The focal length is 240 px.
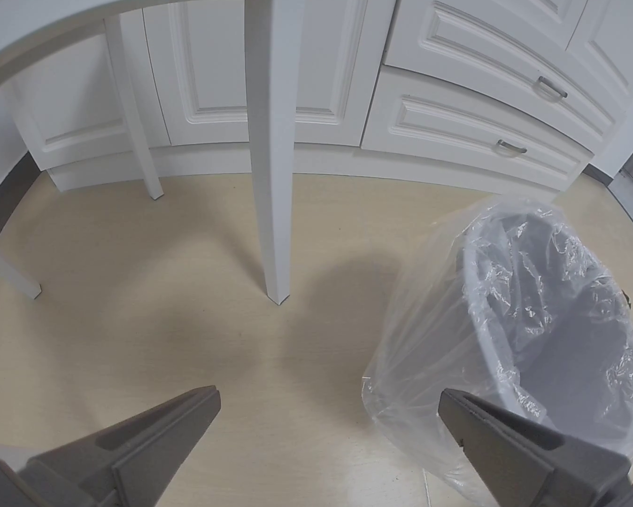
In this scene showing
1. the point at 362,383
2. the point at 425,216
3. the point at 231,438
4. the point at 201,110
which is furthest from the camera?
the point at 425,216

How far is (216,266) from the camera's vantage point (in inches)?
15.37

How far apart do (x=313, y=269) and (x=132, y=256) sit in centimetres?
33.4

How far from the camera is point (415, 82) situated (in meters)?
0.39

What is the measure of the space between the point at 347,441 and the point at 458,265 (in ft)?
0.86

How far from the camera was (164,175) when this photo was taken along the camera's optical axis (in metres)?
0.52

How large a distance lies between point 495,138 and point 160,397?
2.714 ft

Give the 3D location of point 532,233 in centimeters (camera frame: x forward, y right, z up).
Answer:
(16.7, 18.8, 2.1)

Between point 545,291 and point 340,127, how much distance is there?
1.471 ft

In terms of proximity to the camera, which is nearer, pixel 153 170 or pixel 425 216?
pixel 153 170

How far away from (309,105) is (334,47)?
116 millimetres

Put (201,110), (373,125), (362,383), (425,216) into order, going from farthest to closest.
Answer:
(425,216) > (373,125) > (201,110) > (362,383)

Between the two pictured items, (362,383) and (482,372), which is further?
(362,383)

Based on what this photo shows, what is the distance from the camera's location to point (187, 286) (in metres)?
0.36

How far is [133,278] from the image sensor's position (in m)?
0.36

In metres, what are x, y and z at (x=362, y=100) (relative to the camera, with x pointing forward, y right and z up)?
(0.422, 0.085, 0.294)

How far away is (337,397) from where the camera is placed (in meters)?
0.29

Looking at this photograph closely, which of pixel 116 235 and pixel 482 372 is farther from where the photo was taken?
pixel 116 235

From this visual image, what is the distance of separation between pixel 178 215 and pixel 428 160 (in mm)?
581

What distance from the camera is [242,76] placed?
1.209 feet

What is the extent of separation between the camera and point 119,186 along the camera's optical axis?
0.50 metres

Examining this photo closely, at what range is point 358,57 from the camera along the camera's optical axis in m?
0.35

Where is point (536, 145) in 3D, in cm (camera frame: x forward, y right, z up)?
(47.8, 58.4, 30.2)
